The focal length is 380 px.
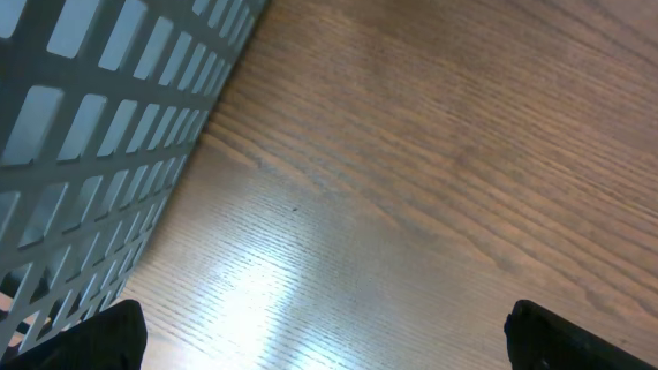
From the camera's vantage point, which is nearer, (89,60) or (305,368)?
(89,60)

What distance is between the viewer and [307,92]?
31.6 centimetres

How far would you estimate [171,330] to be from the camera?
13.41 inches

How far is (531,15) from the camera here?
0.301 m

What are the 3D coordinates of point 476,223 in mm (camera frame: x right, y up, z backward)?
(124, -32, -318)

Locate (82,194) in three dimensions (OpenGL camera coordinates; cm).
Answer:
(-10.5, -0.4, -15.6)

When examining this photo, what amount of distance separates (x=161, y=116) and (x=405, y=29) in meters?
0.206

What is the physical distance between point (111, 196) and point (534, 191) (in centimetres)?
30.8

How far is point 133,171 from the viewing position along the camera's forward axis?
0.197 meters

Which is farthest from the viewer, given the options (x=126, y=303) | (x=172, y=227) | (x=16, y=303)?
(x=172, y=227)

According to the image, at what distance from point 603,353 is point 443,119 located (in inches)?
10.33

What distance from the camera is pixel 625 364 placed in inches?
2.51

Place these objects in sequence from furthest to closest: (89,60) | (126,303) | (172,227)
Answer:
(172,227), (89,60), (126,303)

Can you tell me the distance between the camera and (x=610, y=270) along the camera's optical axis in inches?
12.39

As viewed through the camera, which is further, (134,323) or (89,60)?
(89,60)

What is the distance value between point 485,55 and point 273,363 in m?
0.323

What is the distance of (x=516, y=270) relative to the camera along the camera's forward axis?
31.9 cm

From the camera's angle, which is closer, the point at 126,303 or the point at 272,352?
the point at 126,303

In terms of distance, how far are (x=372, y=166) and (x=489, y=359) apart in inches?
7.81

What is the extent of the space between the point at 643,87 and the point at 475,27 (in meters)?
0.141

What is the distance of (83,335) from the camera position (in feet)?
0.245

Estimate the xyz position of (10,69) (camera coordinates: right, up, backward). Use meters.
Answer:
(-0.081, 0.029, -0.093)

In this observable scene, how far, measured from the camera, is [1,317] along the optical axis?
0.141m
